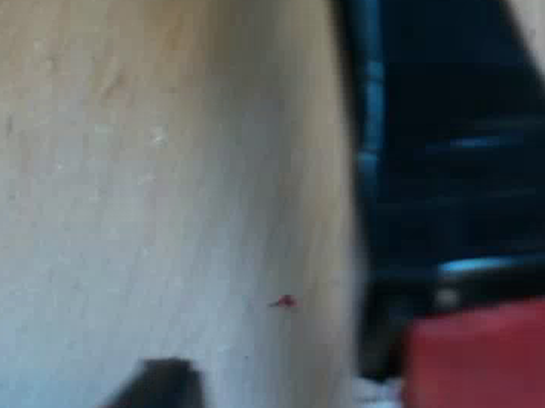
foreground pick, the surface at (458, 222) vs the surface at (25, 179):
the surface at (458, 222)
the surface at (92, 127) distance from lens:
23.7 centimetres
Euclidean distance the surface at (458, 222) to the surface at (325, 225):
12.8 centimetres
the surface at (325, 225) z-depth:
22.4 centimetres
the surface at (104, 68) observed depth:
24.5 centimetres
depth at the surface at (530, 254):
9.5 centimetres
the surface at (138, 280) to the surface at (104, 68) dist:
5.9 centimetres
est. distance the surface at (92, 127) to the surface at (25, 179):
2.1 centimetres
